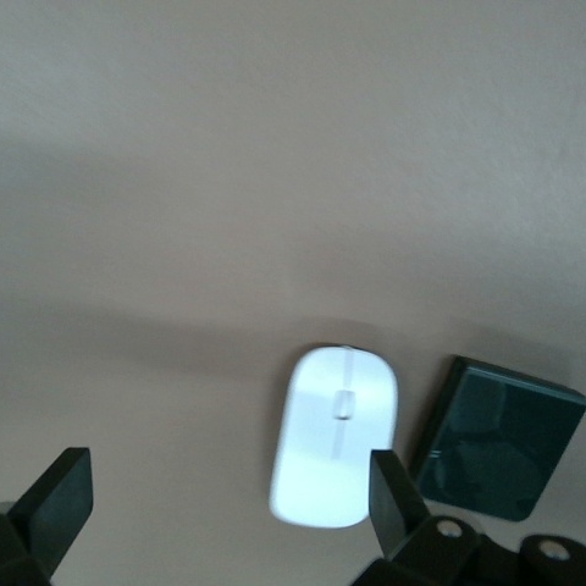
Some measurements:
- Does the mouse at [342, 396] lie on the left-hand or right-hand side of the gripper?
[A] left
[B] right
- B
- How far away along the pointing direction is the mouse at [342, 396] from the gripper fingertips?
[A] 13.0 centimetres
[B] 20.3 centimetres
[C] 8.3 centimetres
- C
